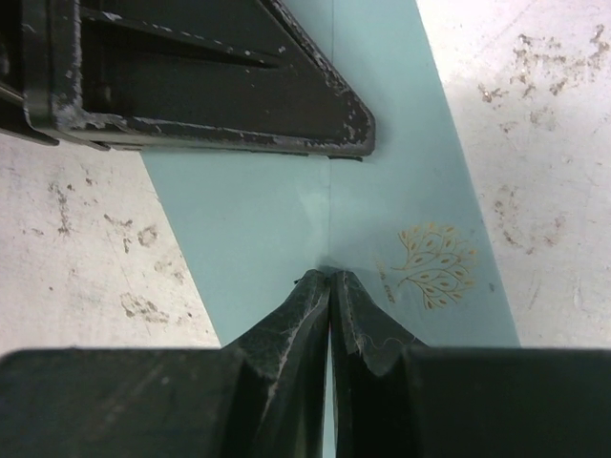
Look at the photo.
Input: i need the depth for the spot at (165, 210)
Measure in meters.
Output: 0.165
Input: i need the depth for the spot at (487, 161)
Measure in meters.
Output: 0.131
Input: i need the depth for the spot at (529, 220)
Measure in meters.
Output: 0.131
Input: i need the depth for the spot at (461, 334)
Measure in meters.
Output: 0.145
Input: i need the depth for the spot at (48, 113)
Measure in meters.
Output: 0.085
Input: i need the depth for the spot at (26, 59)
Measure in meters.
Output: 0.083
